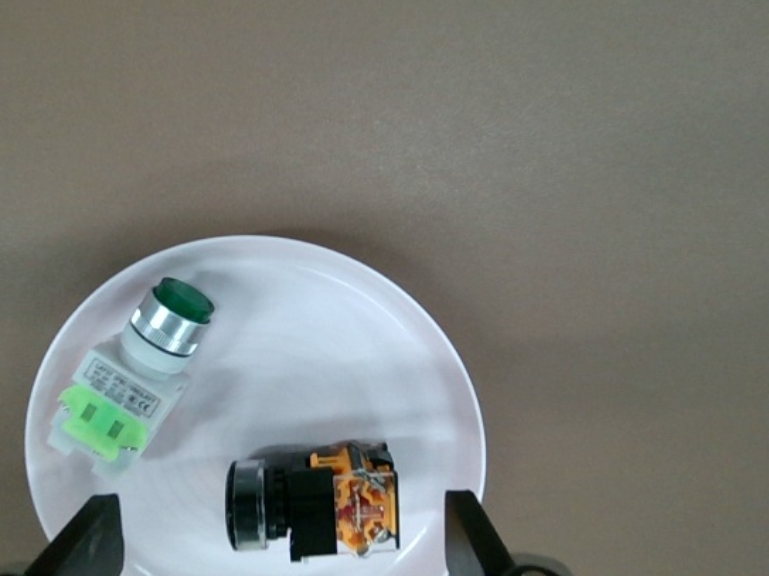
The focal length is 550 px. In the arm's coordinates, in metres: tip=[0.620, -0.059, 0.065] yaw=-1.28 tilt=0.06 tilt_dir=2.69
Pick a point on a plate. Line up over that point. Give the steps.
Plate: at (317, 355)
Going straight down, the gripper lands at: (298, 416)
Error right in the image ≈ 0.008 m
Error up in the image ≈ 0.027 m
Image right, in the arm's axes = (cos(yaw), sin(yaw)) = (cos(-1.28), sin(-1.28)) = (0.287, -0.958)
Image up, in the arm's axes = (-sin(yaw), cos(yaw)) = (0.958, 0.287)
Move = error right × image right + error up × image up = 0.008 × (0.287, -0.958) + 0.027 × (0.958, 0.287) = (0.028, 0.000) m
Goal = tip + move = (0.620, -0.059) + (0.028, 0.000) = (0.648, -0.059) m
Length of the move = √(0.028² + 0.000²) = 0.028 m
Lined up before the move (within 0.02 m)? 0.028 ≥ 0.02, so no
